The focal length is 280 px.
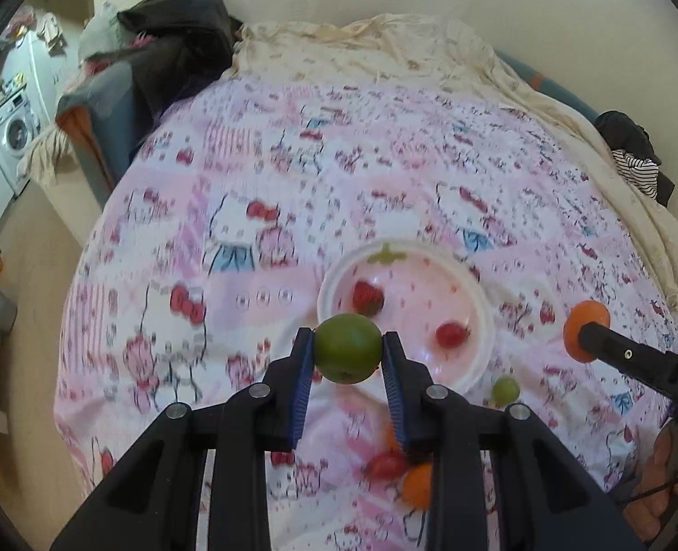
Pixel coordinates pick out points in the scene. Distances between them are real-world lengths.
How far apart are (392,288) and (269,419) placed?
0.266 m

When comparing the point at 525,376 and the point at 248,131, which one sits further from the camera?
the point at 248,131

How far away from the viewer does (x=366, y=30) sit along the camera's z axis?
0.913 metres

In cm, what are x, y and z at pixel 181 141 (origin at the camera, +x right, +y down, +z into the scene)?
(-24.3, -20.2, 34.3)

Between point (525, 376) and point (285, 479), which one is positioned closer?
point (285, 479)

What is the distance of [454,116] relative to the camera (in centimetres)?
59.9

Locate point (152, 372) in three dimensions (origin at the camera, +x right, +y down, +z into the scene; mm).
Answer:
(-183, 96, 218)

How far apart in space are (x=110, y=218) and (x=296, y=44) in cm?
110.8

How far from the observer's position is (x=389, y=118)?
52.5cm

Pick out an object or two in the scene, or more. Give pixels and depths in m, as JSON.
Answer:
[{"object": "white plate", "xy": [481, 340], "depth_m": 0.278}, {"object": "green fruit", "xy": [348, 354], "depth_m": 0.108}, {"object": "tomato", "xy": [452, 334], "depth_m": 0.277}, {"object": "bedsheet", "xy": [263, 231], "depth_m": 0.317}, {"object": "strawberry", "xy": [368, 297], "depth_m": 0.283}]

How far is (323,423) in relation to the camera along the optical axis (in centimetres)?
22.5

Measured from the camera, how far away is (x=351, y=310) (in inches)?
11.55

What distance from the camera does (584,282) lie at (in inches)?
12.90

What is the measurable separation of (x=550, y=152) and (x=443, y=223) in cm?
60.4

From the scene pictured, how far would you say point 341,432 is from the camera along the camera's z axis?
22.4cm

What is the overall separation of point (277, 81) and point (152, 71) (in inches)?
15.05

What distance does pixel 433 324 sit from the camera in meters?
0.303

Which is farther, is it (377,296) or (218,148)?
(218,148)
